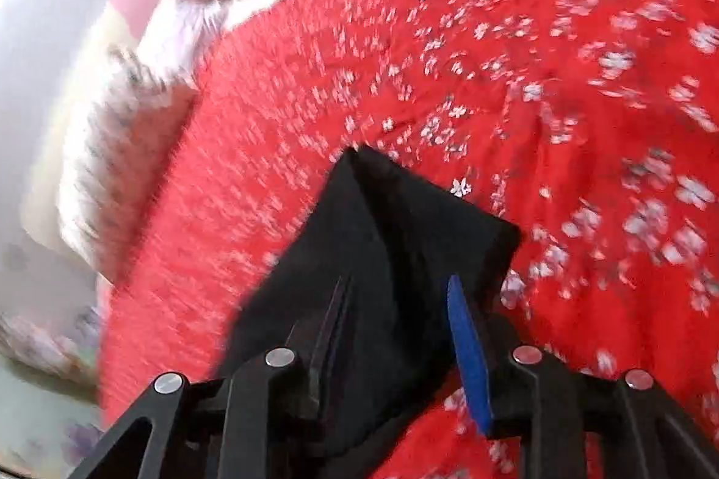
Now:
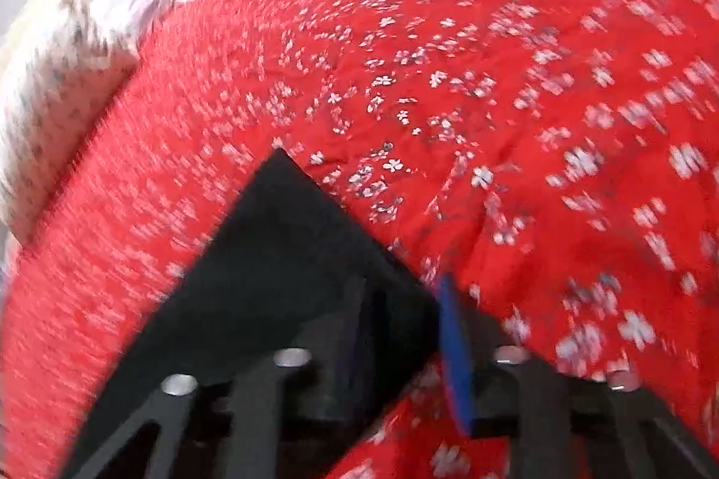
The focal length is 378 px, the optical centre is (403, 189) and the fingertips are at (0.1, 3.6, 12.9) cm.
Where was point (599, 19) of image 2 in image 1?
out of view
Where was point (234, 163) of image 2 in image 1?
[313, 151]
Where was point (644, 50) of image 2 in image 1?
out of view
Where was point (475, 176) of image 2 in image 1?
[527, 93]
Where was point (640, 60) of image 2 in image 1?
out of view
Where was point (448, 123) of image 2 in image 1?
[498, 65]
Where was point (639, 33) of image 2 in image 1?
out of view
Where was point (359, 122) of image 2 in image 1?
[420, 84]
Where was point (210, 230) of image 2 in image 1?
[300, 215]
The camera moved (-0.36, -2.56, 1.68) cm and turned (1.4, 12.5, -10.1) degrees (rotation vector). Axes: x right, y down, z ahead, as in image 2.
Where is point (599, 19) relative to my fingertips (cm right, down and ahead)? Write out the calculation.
In image 1: out of view, so can't triangulate
Depth by eye ≈ 17.1 cm
Right of the camera ≈ 10.7 cm
Down from the camera ≈ -9.3 cm
Offset = (right, down, depth) - fingertips = (10.7, -9.3, 17.1) - (0.1, 3.6, 12.9) = (10.6, -12.9, 4.2) cm
Between the fingers? no
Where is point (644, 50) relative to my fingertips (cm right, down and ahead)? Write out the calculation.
In image 1: out of view, so can't triangulate
Depth by eye ≈ 14.3 cm
Right of the camera ≈ 11.4 cm
Down from the camera ≈ -6.6 cm
Offset = (right, down, depth) - fingertips = (11.4, -6.6, 14.3) - (0.1, 3.6, 12.9) = (11.3, -10.2, 1.4) cm
Between the fingers? no
